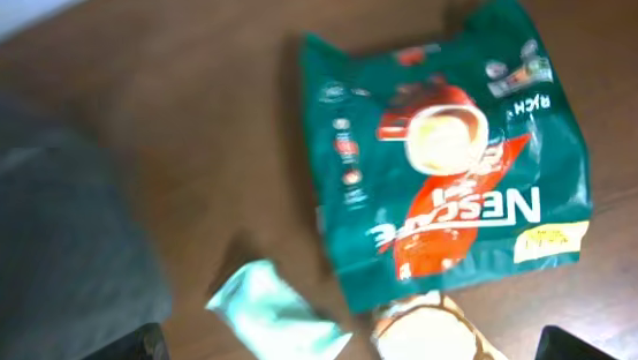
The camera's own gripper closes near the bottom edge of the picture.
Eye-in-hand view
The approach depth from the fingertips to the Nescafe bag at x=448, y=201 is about 180 millimetres.
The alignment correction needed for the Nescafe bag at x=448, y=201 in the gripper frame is 69 millimetres right and 40 millimetres down.
